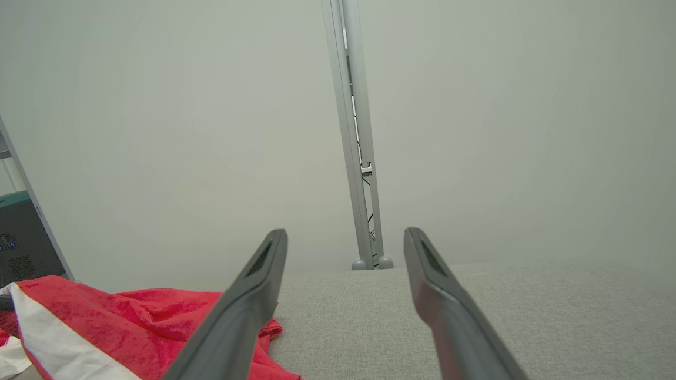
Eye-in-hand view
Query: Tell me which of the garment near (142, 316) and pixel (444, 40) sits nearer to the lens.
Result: The garment near (142, 316).
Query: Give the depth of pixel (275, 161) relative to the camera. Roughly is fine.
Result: Approx. 72 cm.
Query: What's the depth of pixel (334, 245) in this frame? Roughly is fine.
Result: Approx. 76 cm.
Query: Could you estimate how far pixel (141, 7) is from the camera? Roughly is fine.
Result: Approx. 67 cm.
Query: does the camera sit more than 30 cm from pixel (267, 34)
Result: Yes.
